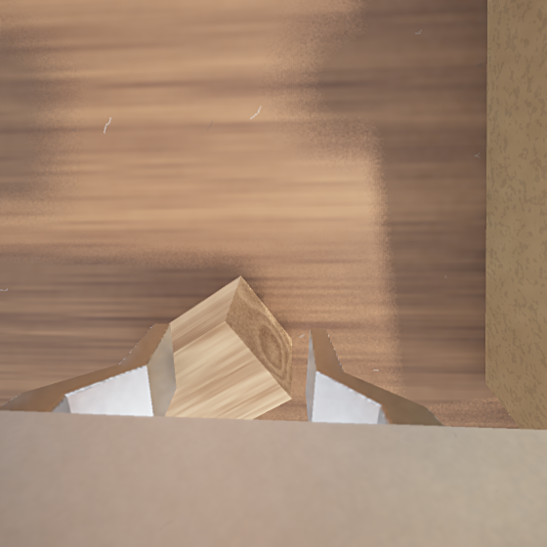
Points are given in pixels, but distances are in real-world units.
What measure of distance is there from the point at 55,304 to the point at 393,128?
0.451ft

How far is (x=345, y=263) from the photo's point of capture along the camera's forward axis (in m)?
0.124

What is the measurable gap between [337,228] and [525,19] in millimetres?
68

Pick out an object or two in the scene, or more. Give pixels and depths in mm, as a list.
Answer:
- block [230,357]: 102 mm

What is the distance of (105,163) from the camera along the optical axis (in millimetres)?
115

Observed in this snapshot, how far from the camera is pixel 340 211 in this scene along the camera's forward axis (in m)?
0.117

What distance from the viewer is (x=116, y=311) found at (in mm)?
136

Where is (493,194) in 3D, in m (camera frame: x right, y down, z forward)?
(0.068, -0.024, 0.107)

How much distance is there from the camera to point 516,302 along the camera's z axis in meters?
0.106

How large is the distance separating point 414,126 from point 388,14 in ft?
0.100

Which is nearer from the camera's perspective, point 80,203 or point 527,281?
point 527,281

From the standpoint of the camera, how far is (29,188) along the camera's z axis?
120 mm

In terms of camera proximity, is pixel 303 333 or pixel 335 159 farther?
pixel 303 333

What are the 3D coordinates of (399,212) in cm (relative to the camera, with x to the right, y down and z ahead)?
(4.2, -2.0, 11.6)

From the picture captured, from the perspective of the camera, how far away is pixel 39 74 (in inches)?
4.17

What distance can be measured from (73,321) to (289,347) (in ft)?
0.284

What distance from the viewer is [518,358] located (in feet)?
0.363

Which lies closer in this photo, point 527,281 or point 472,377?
point 527,281
